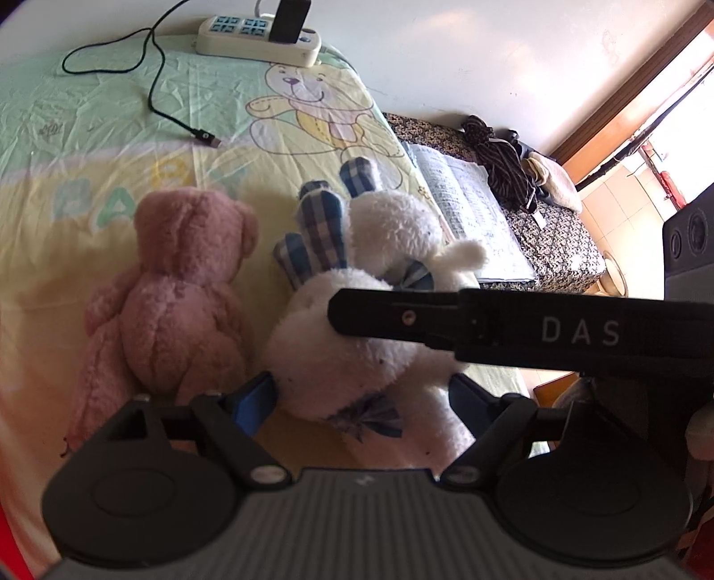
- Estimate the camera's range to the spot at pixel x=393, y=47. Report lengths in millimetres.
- 489 mm
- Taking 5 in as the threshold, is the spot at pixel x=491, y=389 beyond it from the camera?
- yes
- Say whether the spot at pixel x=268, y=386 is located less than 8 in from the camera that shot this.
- yes
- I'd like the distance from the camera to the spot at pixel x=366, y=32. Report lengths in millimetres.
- 440 mm
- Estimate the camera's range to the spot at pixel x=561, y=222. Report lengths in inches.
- 32.5 in
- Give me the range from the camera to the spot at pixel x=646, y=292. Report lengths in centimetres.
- 174.1 cm
